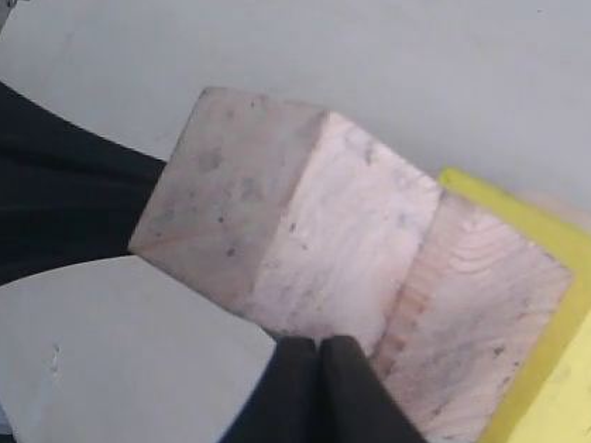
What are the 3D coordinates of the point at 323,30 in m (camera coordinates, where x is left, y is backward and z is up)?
(-0.020, -0.485, 0.135)

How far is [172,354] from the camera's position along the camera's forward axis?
0.484 metres

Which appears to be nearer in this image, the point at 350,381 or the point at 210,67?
the point at 350,381

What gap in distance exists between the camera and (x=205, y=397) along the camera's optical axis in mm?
450

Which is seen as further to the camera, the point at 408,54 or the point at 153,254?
the point at 408,54

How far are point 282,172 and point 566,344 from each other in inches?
3.47

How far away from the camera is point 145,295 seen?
526 mm

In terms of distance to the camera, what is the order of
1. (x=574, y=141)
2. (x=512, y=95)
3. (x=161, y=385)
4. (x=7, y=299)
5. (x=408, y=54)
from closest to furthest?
(x=574, y=141), (x=512, y=95), (x=408, y=54), (x=161, y=385), (x=7, y=299)

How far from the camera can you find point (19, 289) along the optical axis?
66.0 centimetres

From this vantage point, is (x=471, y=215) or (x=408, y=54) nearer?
(x=471, y=215)

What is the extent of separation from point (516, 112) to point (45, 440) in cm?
43.0

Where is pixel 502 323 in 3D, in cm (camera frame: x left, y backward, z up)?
(-4.7, -15.8, -2.3)

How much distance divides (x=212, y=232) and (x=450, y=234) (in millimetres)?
48

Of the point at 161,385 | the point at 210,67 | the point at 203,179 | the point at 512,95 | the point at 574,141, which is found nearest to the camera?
the point at 203,179

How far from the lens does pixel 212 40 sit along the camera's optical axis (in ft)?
1.898

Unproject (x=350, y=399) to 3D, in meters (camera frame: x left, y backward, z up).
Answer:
(-0.007, -0.094, -0.024)

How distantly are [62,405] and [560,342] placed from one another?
18.60 inches

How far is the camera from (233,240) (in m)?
0.126

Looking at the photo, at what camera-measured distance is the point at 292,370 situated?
0.102 m

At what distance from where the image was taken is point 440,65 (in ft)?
1.320

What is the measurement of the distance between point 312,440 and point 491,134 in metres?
0.301

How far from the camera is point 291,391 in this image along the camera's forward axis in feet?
0.314

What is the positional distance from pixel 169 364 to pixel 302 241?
0.382m
